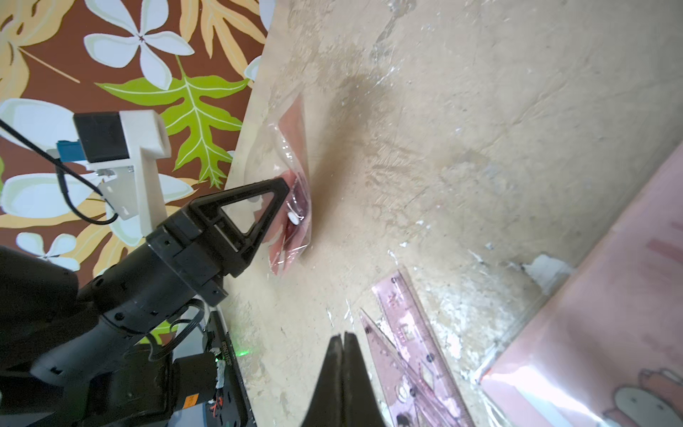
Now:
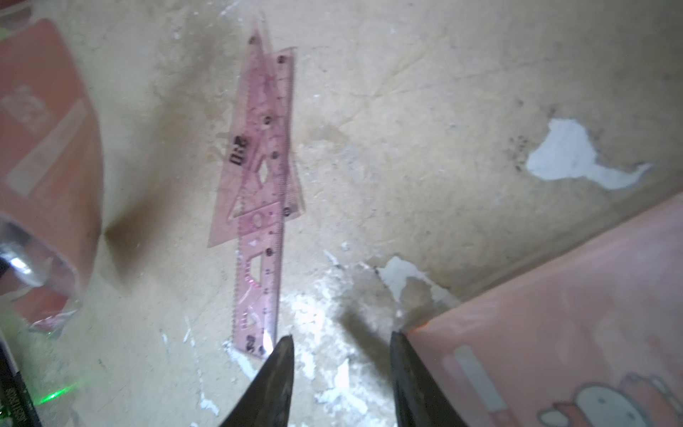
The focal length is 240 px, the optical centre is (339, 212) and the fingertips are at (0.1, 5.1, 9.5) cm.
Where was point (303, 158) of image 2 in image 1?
[447, 178]
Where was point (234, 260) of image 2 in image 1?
[386, 258]
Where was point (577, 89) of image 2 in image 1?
out of view
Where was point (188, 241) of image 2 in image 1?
[349, 243]
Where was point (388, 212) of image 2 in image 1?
[533, 216]
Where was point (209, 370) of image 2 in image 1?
[364, 342]
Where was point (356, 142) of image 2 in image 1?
[497, 161]
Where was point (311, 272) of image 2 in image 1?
[456, 268]
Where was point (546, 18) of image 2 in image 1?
out of view
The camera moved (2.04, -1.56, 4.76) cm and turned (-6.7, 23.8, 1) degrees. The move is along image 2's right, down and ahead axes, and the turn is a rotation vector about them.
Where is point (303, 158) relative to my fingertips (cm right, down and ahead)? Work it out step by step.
Match in image 1: (447, 178)
Lens distortion: small
With the camera's turn undone = (447, 178) rotated by (6.7, -23.8, -1) degrees = (341, 152)
Shift in x = 341 - 303 = 38 px
Pixels from centre = 341 - 339 = 2 px
Depth = (focal length · move right - pixels from centre · move ahead) / shift = (240 · 2.04 - 2 · 4.76) / 38 = (489.6 - 9.52) / 38 = 480.08 / 38 = 12.6 cm
Right of the camera = (x - centre x) · depth / focal length = (303 - 339) · 12.6 / 240 = -1.9 cm
Down from the camera = (y - centre y) · depth / focal length = (158 - 212) · 12.6 / 240 = -2.8 cm
Offset = (right, down, depth) - fingertips = (-1.9, -2.8, 12.6) - (0.1, 5.1, 9.5) = (-2.0, -7.9, 3.1) cm
Between the fingers? no
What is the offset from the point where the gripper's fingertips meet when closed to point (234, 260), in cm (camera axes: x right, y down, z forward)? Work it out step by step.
Match in image 1: (386, 258)
Lens distortion: small
With the camera's turn undone = (386, 258) rotated by (6.7, -23.8, -1) degrees = (285, 229)
Shift in x = 285 - 234 = 51 px
Pixels from centre = 285 - 339 = -54 px
Depth = (focal length · move right - pixels from centre · move ahead) / shift = (240 · 2.04 - (-54) · 4.76) / 51 = (489.6 - (-257.04)) / 51 = 746.64 / 51 = 14.6 cm
Right of the camera ≈ -6.4 cm
Down from the camera ≈ 2.7 cm
Offset = (right, down, depth) - fingertips = (-6.4, 2.7, 14.6) - (0.1, 5.1, 9.5) = (-6.5, -2.4, 5.1) cm
Between the fingers? no
